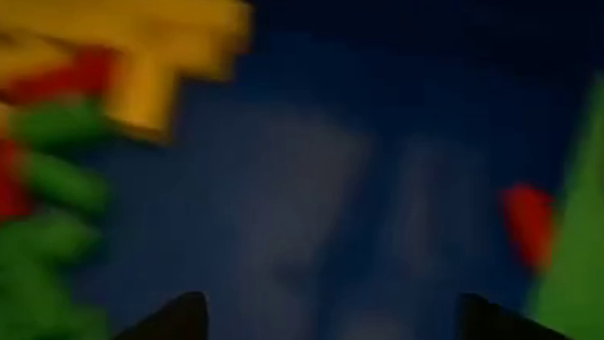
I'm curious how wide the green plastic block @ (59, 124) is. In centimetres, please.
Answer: 3.3
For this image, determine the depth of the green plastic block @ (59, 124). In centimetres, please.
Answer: 37.8
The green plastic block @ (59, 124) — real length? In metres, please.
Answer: 0.067
